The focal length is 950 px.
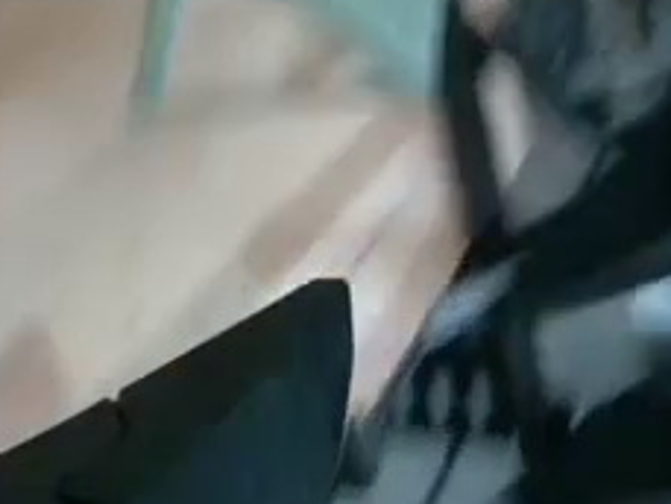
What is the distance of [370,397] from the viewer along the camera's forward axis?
758mm

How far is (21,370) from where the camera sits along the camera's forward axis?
0.466 m

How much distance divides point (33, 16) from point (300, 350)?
0.409 metres

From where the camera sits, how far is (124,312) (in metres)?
0.523

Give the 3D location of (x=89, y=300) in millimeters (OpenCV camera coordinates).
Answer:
(-116, 22, 499)

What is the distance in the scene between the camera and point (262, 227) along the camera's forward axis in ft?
2.061

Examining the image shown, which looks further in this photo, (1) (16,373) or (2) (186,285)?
(2) (186,285)

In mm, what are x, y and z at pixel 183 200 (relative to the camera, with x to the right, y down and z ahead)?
(-82, -30, 559)

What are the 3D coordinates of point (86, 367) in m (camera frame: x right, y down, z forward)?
(-0.117, 0.055, 0.500)

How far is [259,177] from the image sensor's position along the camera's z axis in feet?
2.044

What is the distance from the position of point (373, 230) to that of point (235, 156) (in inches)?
7.49

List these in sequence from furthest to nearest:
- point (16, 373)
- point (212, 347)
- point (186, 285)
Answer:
1. point (186, 285)
2. point (16, 373)
3. point (212, 347)

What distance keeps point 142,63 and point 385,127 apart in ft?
0.974

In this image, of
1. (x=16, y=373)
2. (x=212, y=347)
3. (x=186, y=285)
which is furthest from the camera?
(x=186, y=285)

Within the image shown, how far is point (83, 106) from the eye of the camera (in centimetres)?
48.9

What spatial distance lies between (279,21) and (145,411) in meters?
0.584

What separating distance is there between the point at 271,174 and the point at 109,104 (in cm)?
15.2

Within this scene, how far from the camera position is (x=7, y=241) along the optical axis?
45.5cm

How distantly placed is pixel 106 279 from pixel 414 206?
1.226 ft

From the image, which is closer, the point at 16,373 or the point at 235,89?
the point at 16,373

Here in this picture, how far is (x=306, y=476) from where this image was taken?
95mm

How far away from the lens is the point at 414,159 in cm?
83.4
